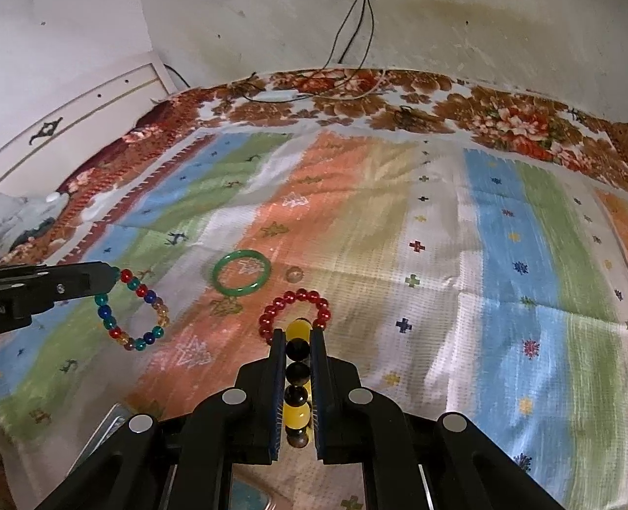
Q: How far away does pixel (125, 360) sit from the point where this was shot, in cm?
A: Roughly 26.5 cm.
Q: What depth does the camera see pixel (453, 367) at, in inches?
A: About 9.5 in.
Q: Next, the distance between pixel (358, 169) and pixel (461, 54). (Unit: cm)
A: About 63.9 cm apart.
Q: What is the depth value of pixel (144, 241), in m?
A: I'd say 0.424 m.
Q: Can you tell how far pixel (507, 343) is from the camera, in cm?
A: The depth is 24.6 cm.
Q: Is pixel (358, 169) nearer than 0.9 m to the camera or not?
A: Yep.
